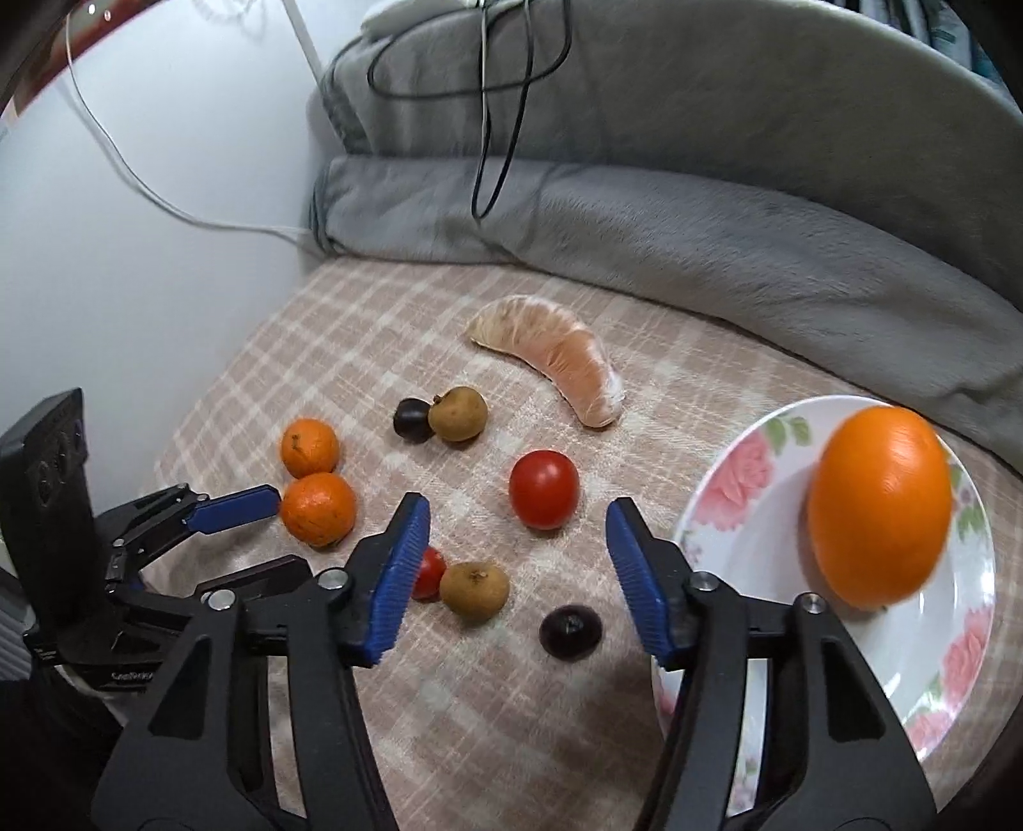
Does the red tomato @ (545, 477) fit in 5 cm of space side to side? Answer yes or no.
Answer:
yes
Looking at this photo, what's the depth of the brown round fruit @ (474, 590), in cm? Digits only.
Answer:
14
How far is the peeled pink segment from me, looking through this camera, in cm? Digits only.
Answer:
22
